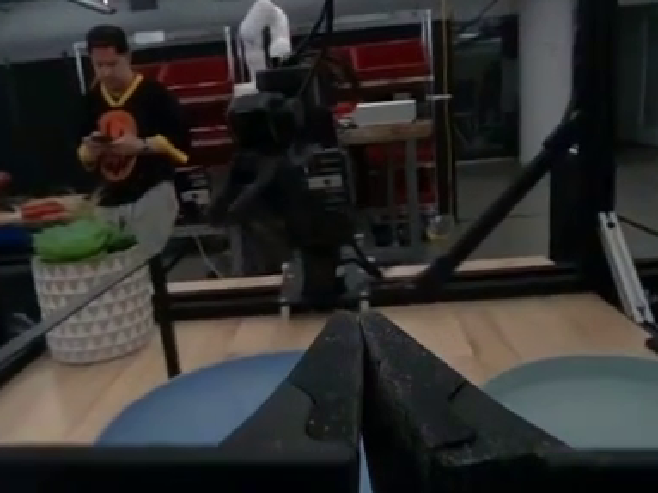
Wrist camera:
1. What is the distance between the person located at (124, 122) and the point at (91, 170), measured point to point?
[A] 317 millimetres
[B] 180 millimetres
A
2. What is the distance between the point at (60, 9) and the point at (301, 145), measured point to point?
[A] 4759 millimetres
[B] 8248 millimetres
A
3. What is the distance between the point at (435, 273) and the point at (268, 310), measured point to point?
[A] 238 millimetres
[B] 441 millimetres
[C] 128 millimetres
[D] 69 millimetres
A
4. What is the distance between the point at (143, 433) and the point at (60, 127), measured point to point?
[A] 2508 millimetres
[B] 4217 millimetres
B
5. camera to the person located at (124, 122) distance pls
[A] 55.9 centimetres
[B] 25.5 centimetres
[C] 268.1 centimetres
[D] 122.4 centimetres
C
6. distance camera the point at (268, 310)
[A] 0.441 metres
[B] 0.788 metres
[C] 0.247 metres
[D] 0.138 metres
B
